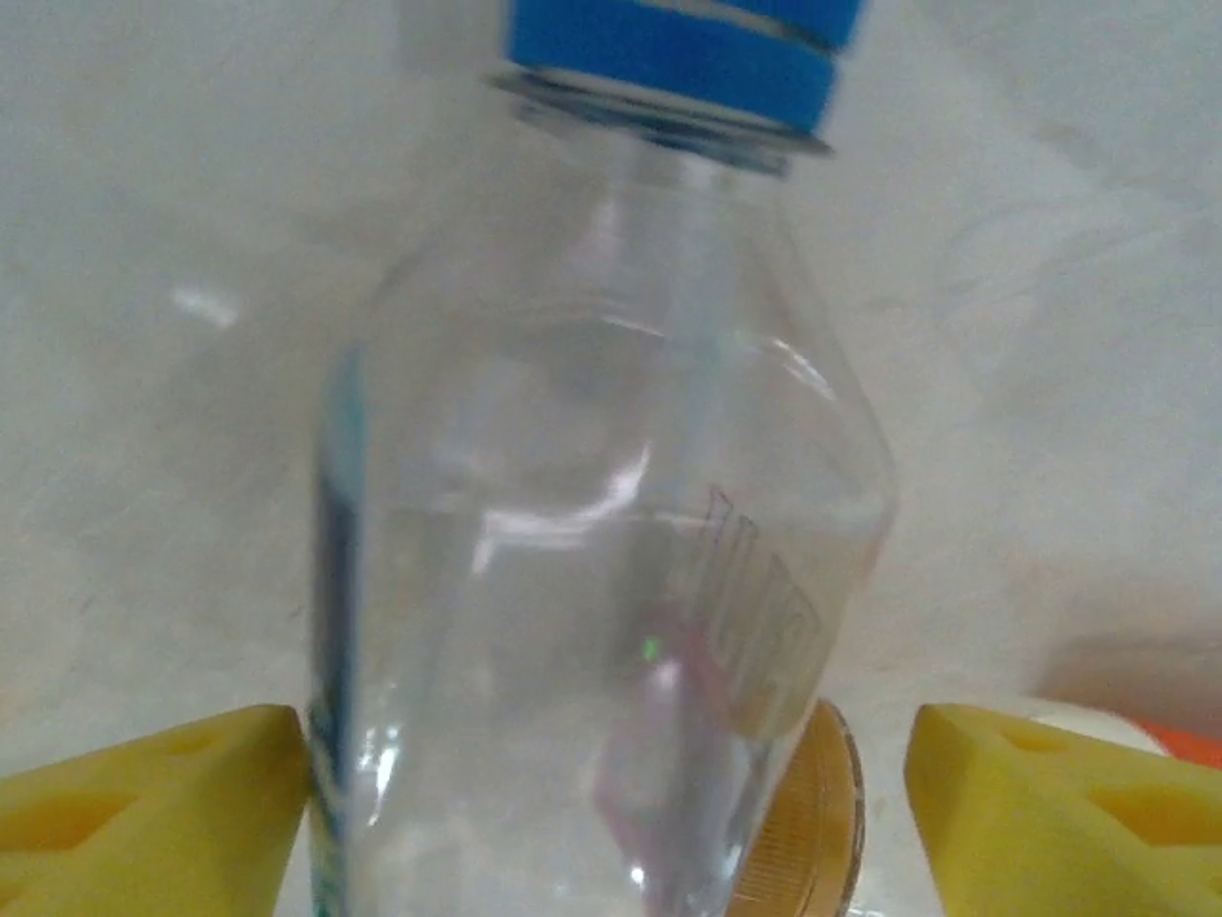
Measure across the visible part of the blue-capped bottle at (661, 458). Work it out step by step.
Actual size: about 8.8 cm
Edges: (319, 458), (888, 458)
Apparent size = 888 - 319 = 569 px
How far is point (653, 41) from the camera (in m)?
0.080
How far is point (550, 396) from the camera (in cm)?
10.3
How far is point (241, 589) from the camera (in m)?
0.120
